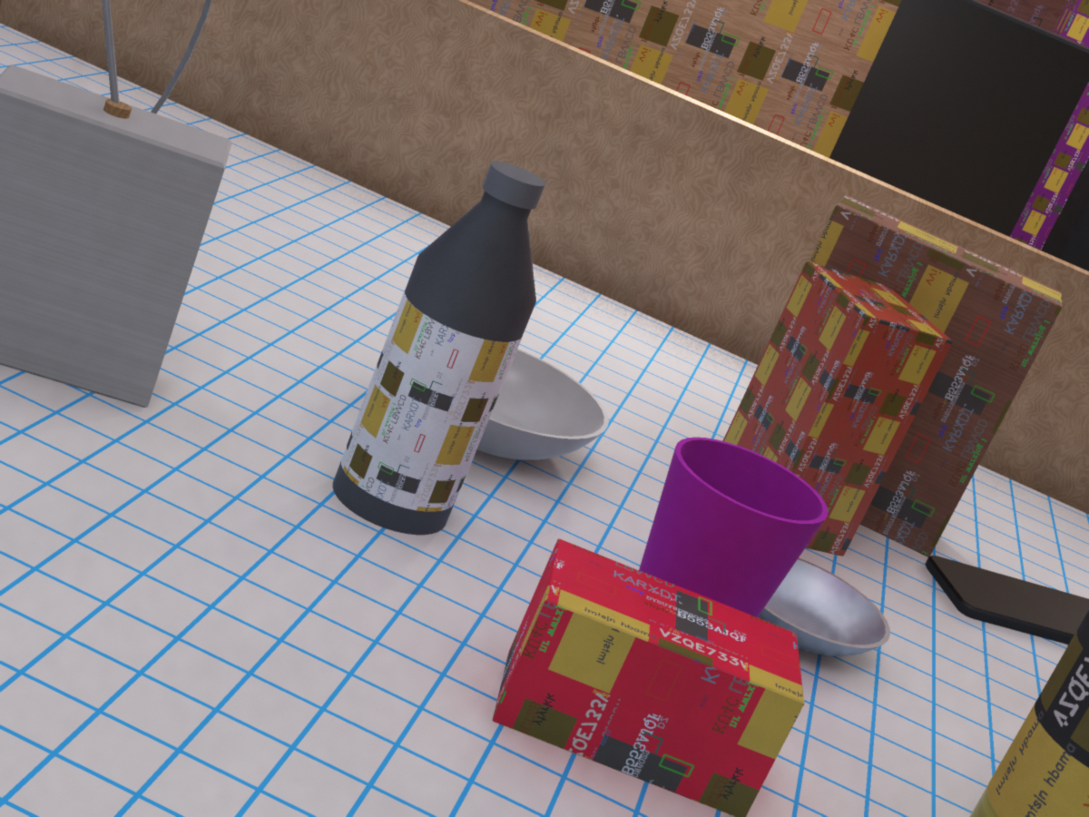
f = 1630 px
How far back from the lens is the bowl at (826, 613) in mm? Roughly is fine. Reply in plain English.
The bowl at (826, 613) sits about 978 mm away.

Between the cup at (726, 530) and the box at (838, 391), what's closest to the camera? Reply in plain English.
The cup is closer.

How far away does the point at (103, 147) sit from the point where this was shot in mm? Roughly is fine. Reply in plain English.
Somewhere near 833 mm.

